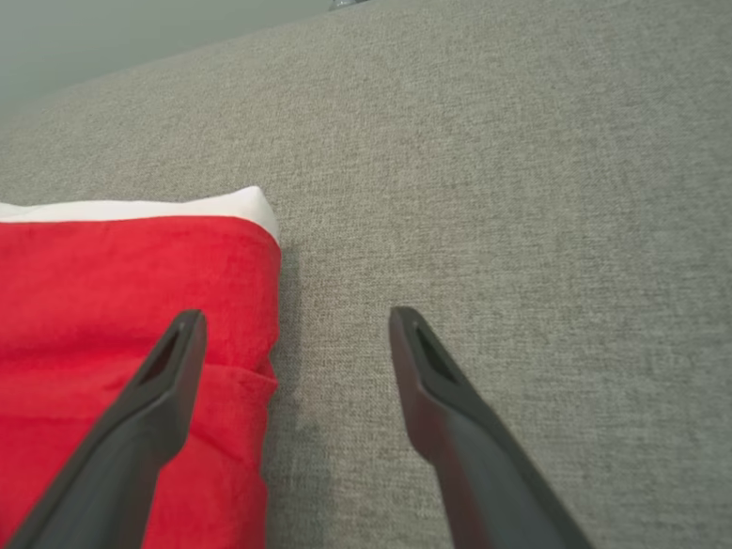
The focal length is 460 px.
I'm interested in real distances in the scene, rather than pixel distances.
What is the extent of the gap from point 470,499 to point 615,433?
0.079 m

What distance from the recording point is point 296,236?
182 millimetres

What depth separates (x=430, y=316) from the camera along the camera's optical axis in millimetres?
155

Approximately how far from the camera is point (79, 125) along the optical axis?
0.920 ft

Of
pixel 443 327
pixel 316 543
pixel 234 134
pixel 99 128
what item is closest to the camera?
pixel 316 543

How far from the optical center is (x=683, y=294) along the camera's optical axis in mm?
147

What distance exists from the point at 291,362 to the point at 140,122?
0.196 m

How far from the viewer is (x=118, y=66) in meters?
0.585

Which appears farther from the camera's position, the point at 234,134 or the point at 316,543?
the point at 234,134

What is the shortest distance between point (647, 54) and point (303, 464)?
8.03 inches

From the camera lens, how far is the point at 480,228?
6.66 inches

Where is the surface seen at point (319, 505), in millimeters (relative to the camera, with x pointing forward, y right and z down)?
(131, -13, 66)

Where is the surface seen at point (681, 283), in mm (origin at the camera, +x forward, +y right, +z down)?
(149, 89, 3)

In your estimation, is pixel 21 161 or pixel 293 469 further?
pixel 21 161

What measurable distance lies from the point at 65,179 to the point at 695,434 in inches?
11.68

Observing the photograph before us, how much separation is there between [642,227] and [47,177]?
0.964ft

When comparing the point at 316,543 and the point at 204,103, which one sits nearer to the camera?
the point at 316,543

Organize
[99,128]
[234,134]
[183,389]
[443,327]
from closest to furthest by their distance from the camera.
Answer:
1. [183,389]
2. [443,327]
3. [234,134]
4. [99,128]

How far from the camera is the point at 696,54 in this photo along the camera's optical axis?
7.83 inches

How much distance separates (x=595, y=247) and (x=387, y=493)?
0.323 feet

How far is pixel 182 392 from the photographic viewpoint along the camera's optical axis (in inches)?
3.18

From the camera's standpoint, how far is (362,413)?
14.2 cm

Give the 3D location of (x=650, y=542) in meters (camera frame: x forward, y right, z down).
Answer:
(0.118, 0.066, 0.063)
